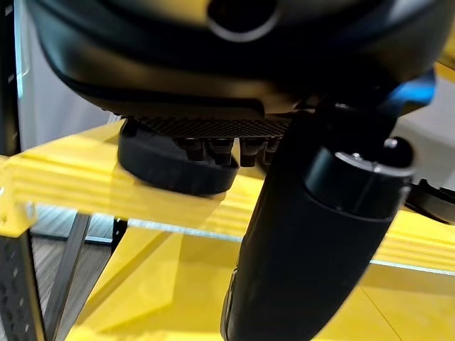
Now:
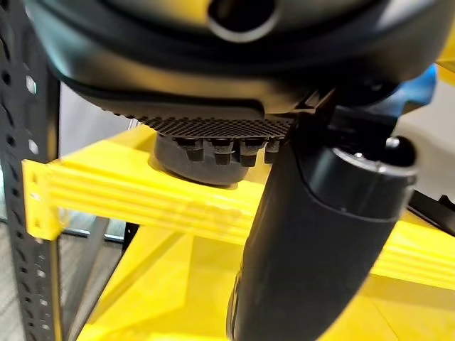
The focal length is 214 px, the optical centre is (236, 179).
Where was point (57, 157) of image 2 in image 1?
[19, 150]
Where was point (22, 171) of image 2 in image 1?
out of view
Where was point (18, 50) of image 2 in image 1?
out of view
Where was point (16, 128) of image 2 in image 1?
out of view
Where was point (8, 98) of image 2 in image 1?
out of view
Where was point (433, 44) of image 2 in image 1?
on the gripper
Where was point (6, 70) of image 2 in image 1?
out of view
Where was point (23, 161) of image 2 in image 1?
out of view
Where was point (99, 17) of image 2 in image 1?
on the gripper
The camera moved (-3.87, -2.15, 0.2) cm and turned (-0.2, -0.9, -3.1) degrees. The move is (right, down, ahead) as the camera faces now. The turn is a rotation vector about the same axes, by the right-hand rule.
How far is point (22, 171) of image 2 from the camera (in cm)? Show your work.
In image 1: out of view, so can't triangulate
Depth by eye ~ 23.6 cm
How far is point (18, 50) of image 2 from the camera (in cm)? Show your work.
In image 1: out of view, so can't triangulate
Depth by eye ~ 19.7 cm
